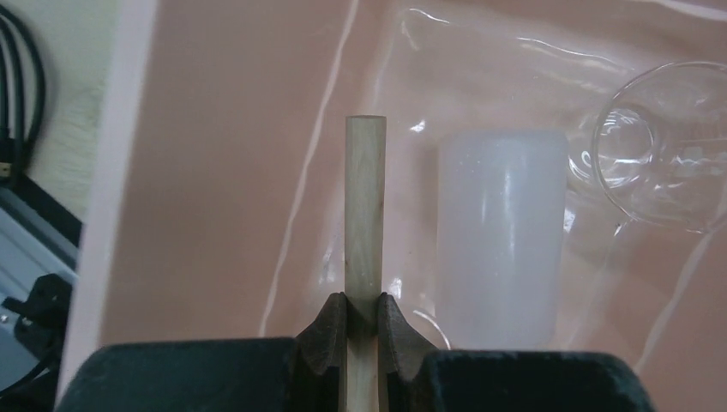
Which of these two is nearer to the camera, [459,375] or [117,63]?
[459,375]

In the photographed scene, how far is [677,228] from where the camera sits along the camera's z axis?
192mm

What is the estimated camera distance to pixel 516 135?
0.516 ft

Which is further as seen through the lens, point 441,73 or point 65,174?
point 65,174

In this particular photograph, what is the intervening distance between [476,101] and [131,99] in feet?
0.551

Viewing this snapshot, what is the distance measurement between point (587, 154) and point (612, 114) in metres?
0.022

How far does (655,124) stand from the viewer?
18.5 cm

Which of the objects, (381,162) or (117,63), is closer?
(117,63)

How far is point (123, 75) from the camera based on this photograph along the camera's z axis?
9.0 cm

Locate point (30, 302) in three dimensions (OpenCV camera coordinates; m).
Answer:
(-0.276, 0.075, 0.299)

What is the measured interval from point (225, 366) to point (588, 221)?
21.3cm

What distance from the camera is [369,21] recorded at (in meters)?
0.214

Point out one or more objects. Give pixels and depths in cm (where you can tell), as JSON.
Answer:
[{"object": "white squeeze bottle", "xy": [501, 245], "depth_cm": 16.4}, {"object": "wooden stick", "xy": [365, 197], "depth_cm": 12.6}, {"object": "small clear glass", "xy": [664, 146]}]

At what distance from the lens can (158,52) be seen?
0.297 ft

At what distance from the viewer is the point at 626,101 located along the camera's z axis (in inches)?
7.32

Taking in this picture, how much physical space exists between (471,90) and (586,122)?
0.203 feet

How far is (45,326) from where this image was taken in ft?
0.981

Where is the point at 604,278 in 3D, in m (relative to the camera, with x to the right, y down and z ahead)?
(0.129, 0.037, 0.203)
